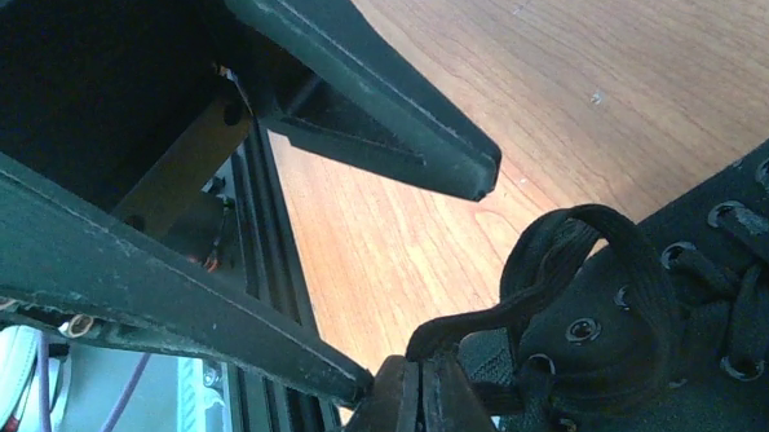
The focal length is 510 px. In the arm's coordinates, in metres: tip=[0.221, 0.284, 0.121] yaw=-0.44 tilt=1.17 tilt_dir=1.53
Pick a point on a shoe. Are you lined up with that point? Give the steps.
Shoe: at (667, 371)
Going straight down, the gripper lands at: (419, 379)
Gap right in the picture: about 0.028 m
Gap up in the picture: about 0.008 m
Picture right, in the arm's axes = (cos(yaw), sin(yaw)) = (cos(-0.44), sin(-0.44)) = (0.905, -0.426)
Picture up, in the arm's axes = (-sin(yaw), cos(yaw)) = (0.426, 0.905)
Move = gap right * picture right + gap up * picture up = 0.028 * (0.905, -0.426) + 0.008 * (0.426, 0.905) = (0.029, -0.005) m
New position = tip + move = (0.221, 0.284) + (0.029, -0.005) = (0.250, 0.279) m
Distance to move = sqrt(0.029^2 + (-0.005)^2) = 0.029 m
Lined up (within 0.02 m)? 0.029 >= 0.02, so no
